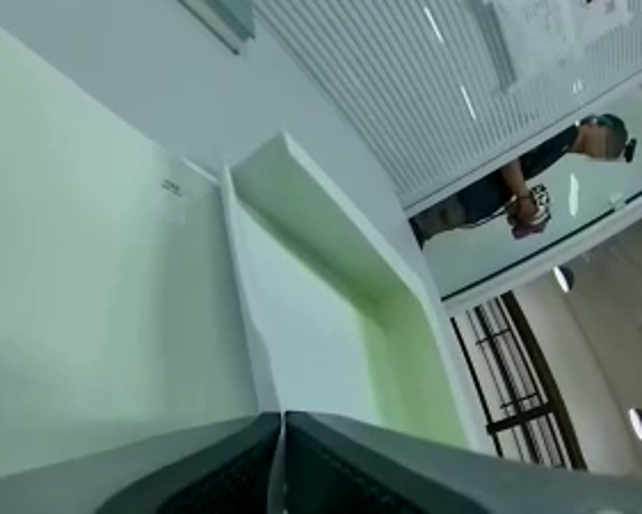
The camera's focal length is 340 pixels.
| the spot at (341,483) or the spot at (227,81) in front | The spot at (341,483) |
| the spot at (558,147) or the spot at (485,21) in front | The spot at (485,21) |
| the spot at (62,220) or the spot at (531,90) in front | The spot at (62,220) |
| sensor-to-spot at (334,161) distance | 21.8 inches |
